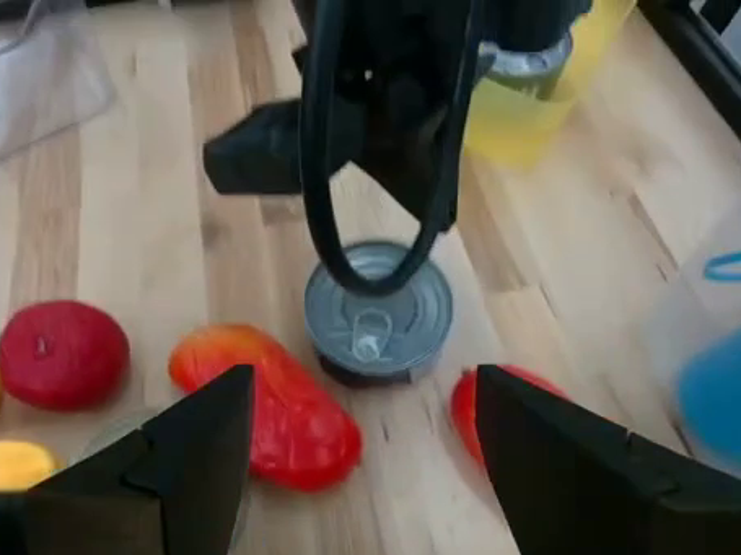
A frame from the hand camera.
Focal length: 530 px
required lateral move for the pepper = left
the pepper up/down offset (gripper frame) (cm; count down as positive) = 9
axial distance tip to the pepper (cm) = 13
